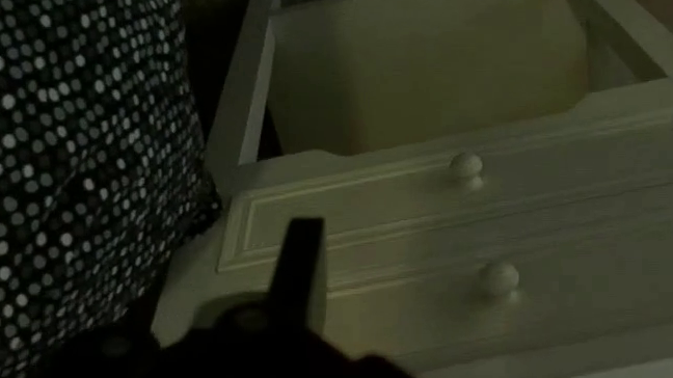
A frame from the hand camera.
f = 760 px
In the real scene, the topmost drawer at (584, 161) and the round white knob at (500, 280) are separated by 12.7 cm, point to point.
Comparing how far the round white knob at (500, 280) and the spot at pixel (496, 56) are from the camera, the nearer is the round white knob at (500, 280).
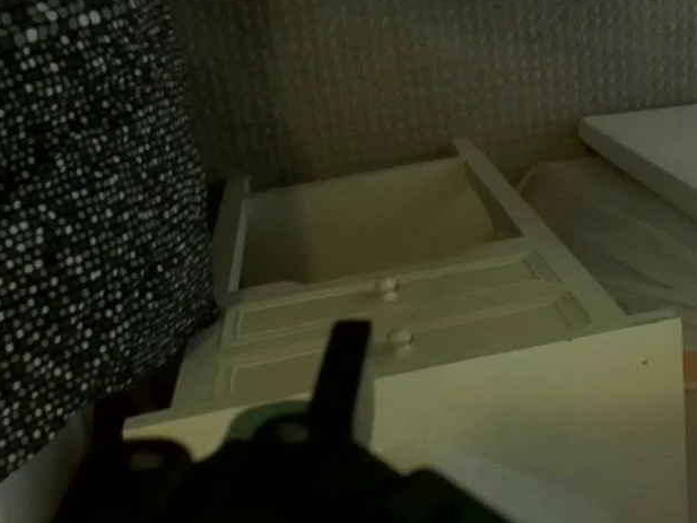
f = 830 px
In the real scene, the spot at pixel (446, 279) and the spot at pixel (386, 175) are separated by 38.0 cm, point to point.
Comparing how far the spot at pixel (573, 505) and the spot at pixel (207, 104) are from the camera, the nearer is the spot at pixel (573, 505).
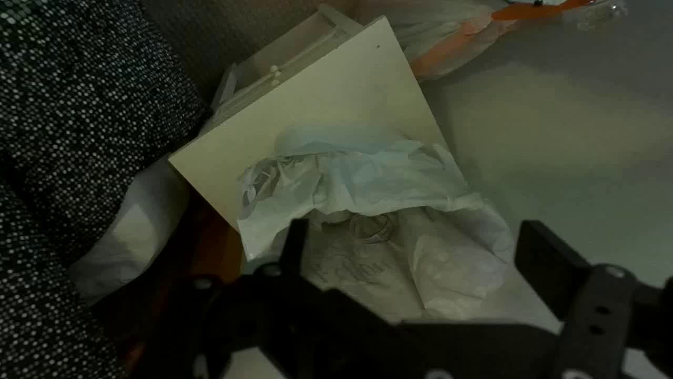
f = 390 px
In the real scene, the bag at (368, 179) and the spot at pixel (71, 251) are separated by 48.9 cm, point to point.
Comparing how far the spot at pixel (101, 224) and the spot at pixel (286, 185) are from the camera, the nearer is the spot at pixel (286, 185).
